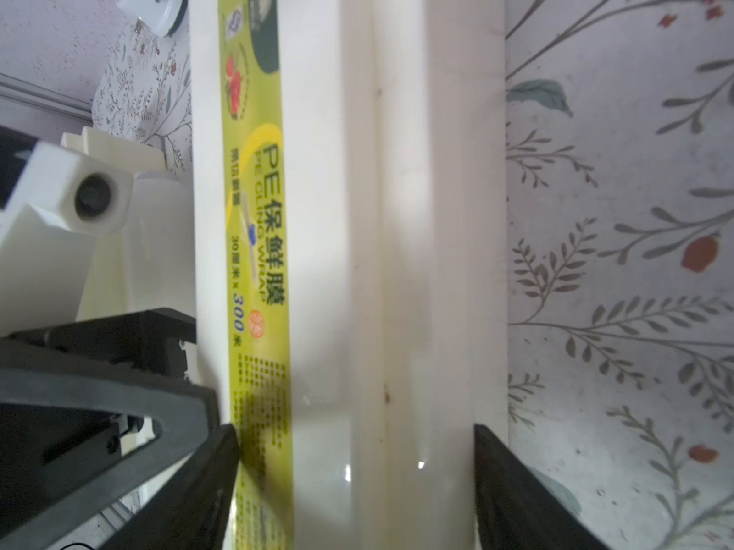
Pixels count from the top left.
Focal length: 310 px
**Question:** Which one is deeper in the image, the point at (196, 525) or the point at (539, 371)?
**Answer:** the point at (539, 371)

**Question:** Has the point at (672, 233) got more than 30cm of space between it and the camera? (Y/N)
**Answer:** N

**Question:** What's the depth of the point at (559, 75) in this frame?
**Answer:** 12.7cm

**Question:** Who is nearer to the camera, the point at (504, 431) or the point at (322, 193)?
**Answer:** the point at (322, 193)

